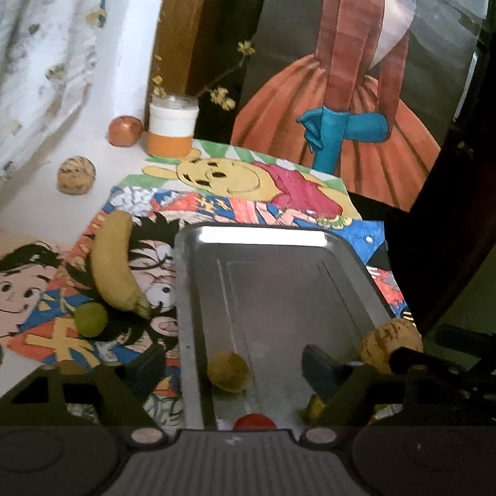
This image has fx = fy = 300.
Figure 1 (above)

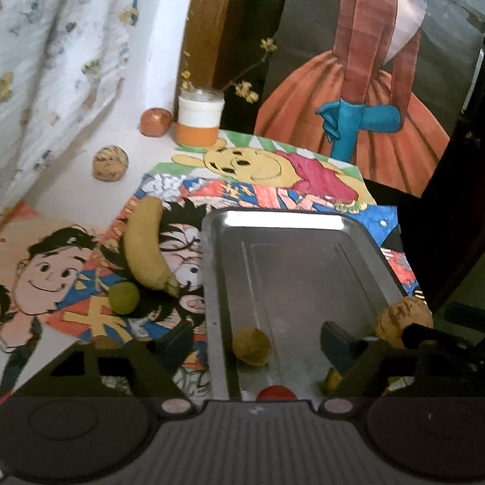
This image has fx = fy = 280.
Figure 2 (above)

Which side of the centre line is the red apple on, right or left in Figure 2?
left
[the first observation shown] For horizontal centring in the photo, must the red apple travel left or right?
right
